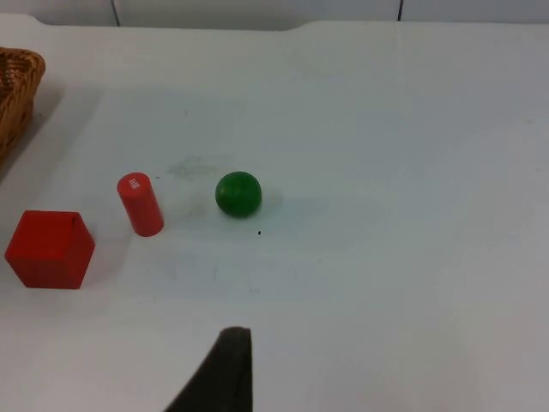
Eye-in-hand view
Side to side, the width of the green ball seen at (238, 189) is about 4.3cm.
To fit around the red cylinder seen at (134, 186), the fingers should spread 2.7cm.
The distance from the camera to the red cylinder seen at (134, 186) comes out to 45.5cm.
